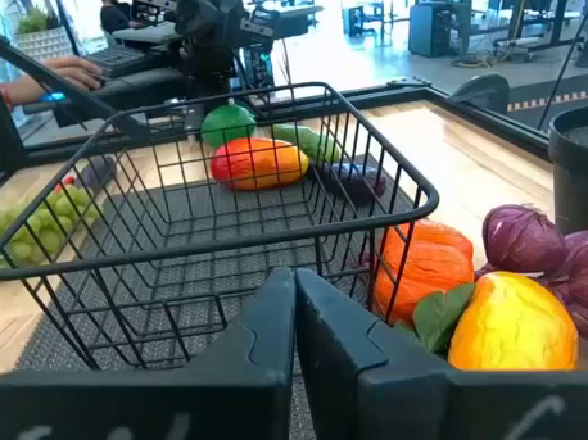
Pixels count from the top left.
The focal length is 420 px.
Teleop check — nudging the hand 100 millimeters forward, would it still be short of the yellow fruit seen at (515,331)? Answer in JSON.
Answer: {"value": false}
With depth held fixed, what translation aligns the gripper with the yellow fruit seen at (515,331) in millimetres? Answer in JSON. Positive means left and up.
Answer: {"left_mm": -120, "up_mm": -75}
